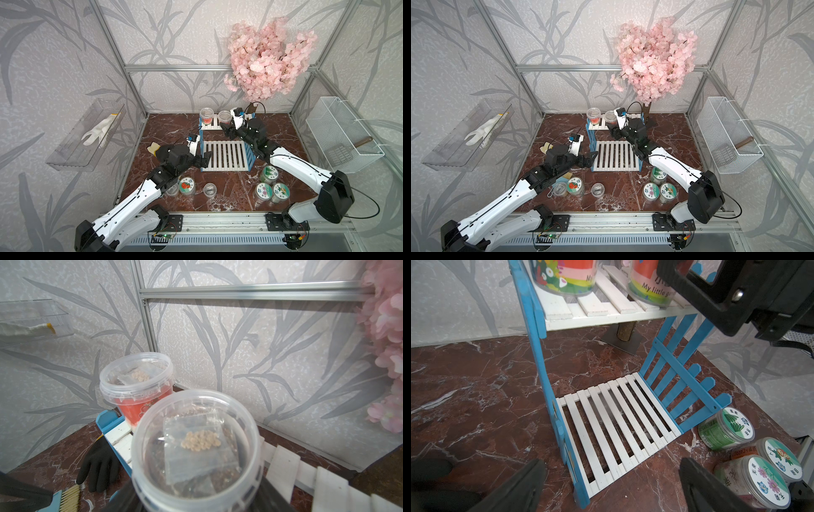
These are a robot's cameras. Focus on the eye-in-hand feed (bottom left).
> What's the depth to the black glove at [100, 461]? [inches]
~16.1 in.
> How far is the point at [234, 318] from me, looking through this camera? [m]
~0.437 m.
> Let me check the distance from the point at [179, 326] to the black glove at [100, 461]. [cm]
~51.1 cm.
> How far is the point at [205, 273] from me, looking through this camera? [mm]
~428 mm.
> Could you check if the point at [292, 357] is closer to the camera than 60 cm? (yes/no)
Yes.
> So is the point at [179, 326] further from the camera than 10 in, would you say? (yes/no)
Yes.
